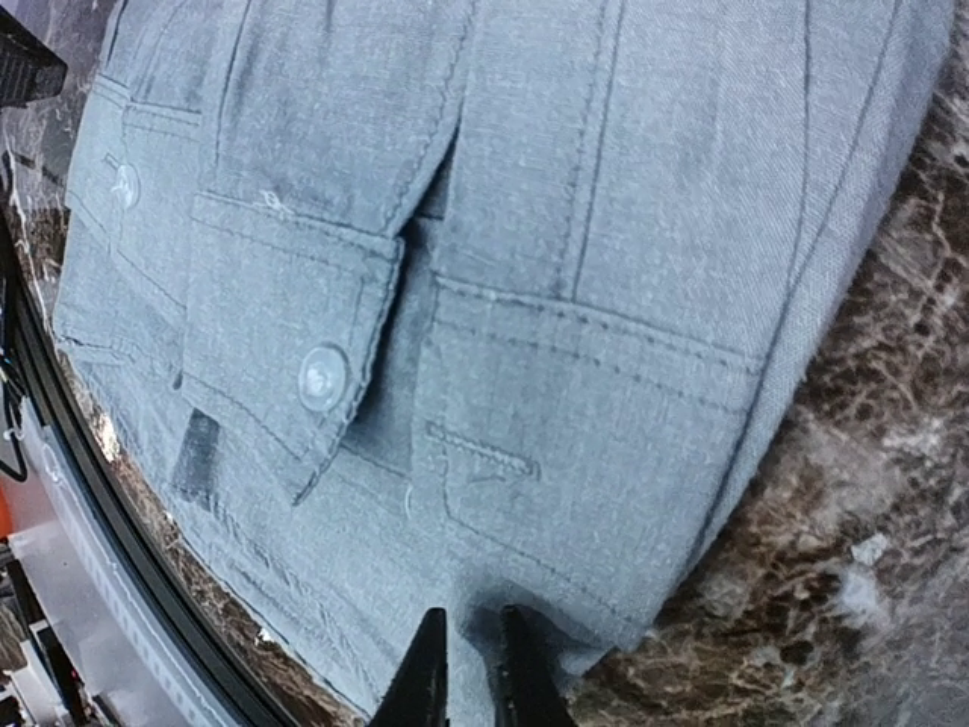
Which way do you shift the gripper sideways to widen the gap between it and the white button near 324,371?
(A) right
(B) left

A

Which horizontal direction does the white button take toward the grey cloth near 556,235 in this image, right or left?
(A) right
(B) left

A

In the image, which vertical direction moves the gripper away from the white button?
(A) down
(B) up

A

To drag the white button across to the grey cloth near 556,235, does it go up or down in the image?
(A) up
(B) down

A

